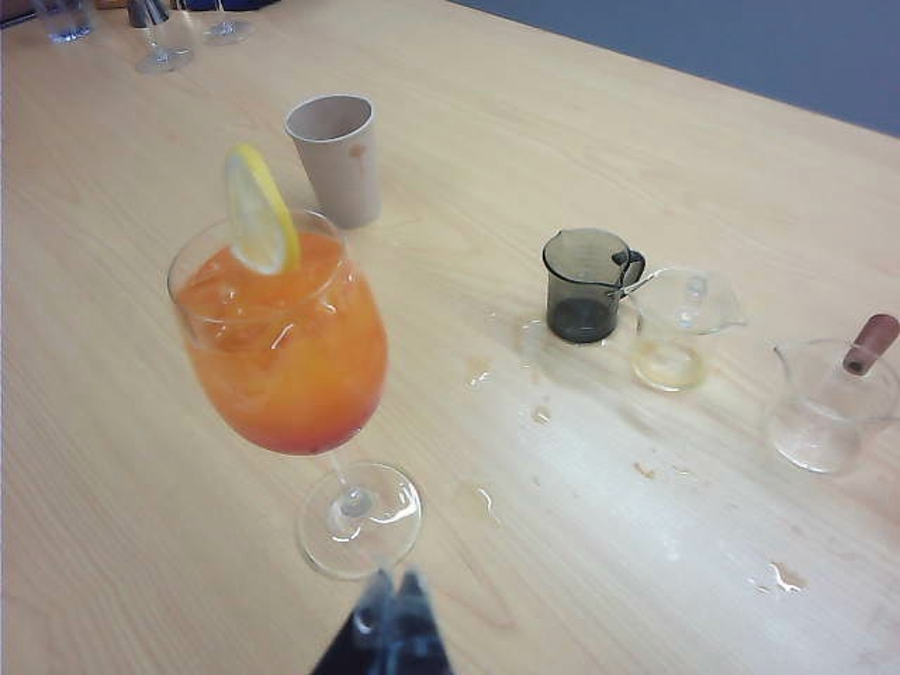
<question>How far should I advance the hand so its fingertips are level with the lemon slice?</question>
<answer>The lemon slice is 164 mm ahead.</answer>
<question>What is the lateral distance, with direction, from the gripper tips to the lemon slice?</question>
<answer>Approximately 69 mm to the left.</answer>
